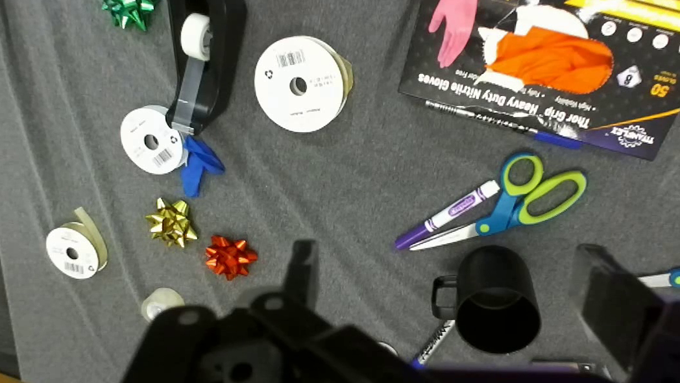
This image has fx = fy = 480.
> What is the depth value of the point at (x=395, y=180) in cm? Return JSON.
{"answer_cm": 57.0}
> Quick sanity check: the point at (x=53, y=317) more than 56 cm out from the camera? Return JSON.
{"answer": true}
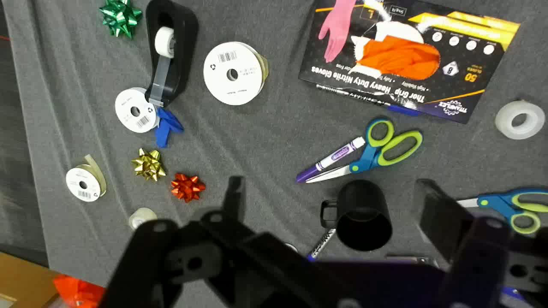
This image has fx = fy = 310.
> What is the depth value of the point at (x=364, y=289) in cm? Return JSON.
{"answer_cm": 8.4}
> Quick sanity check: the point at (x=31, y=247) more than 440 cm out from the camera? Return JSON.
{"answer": false}
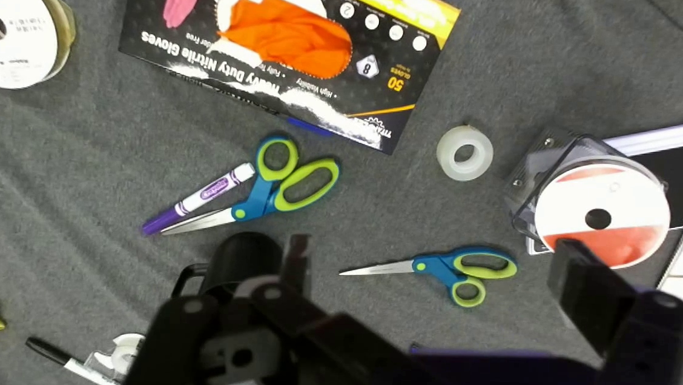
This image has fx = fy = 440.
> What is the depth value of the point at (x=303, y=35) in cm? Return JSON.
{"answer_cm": 36.3}
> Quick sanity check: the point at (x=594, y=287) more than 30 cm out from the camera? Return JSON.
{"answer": false}
